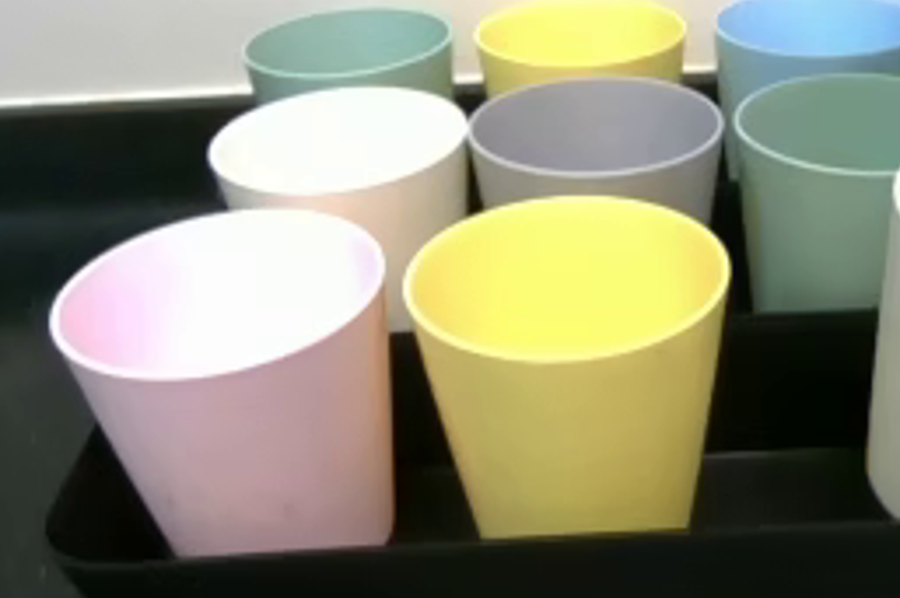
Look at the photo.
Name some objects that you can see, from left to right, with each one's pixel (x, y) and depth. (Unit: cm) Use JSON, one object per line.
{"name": "pink cup", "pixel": [236, 365], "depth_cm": 24.4}
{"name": "green cup", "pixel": [369, 47], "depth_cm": 45.5}
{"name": "yellow cup", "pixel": [544, 40], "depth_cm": 44.0}
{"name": "yellow cup", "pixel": [569, 344], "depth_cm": 30.9}
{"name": "gray cup", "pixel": [639, 138], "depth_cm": 37.3}

